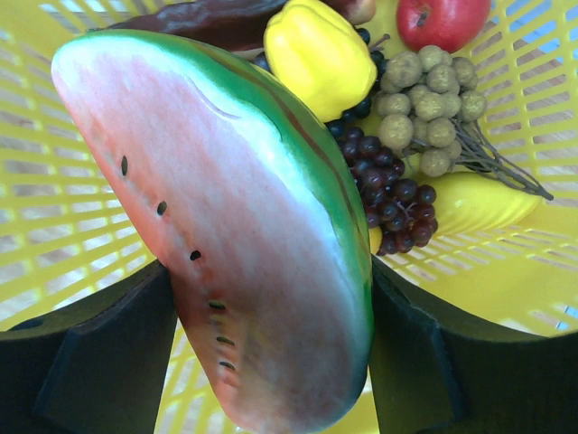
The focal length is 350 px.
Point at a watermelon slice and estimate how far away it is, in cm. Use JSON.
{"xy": [229, 180], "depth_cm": 8.7}
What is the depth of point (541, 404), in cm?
4.7
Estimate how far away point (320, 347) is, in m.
0.101
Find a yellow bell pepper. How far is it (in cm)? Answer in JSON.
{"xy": [316, 53], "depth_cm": 26.1}
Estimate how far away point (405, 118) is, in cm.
27.4
